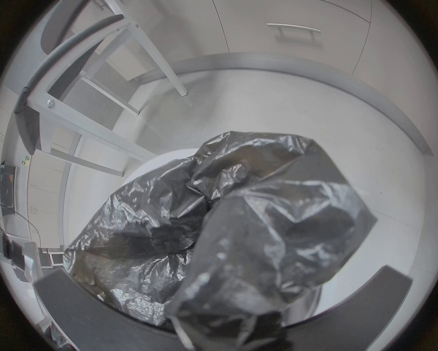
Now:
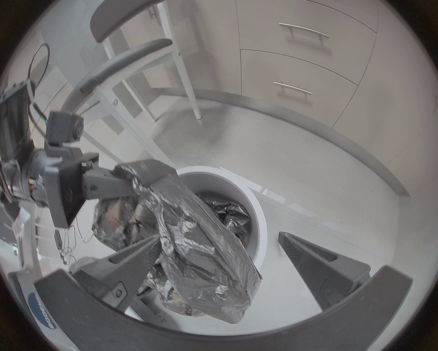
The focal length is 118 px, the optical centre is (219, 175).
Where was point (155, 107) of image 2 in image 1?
[136, 100]
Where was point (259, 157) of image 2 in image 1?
[271, 123]
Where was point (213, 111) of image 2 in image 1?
[200, 83]
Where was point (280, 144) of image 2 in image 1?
[293, 102]
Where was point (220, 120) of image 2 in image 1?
[210, 90]
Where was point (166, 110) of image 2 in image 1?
[148, 99]
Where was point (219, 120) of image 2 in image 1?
[209, 90]
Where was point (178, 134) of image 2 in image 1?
[164, 120]
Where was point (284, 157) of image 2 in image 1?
[303, 118]
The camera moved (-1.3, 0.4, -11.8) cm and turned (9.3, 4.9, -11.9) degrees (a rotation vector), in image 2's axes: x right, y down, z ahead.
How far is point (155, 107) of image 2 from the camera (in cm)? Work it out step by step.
In image 1: (136, 100)
Lens distortion: too large to triangulate
Depth by eye ≈ 79.3 cm
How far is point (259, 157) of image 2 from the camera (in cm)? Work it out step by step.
In image 1: (271, 123)
Lens distortion: too large to triangulate
Depth by eye ≈ 48.9 cm
